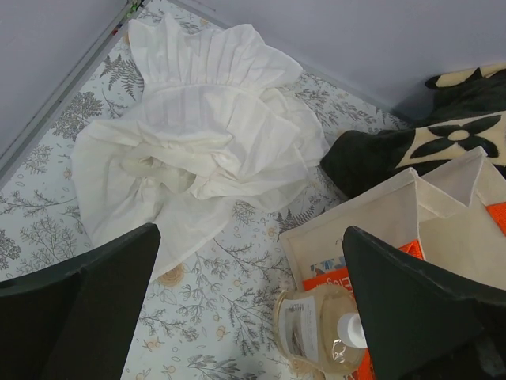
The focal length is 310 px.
Fingertips to the canvas bag at pixel [447, 213]: how far? (in centimetres)
approx. 24.1 centimetres
Fingertips to the white cap at pixel [350, 330]: how far? (in centimetres)
approx. 19.4 centimetres
Fingertips to the white cloth at pixel [213, 138]: how far? (in centimetres)
approx. 29.1 centimetres
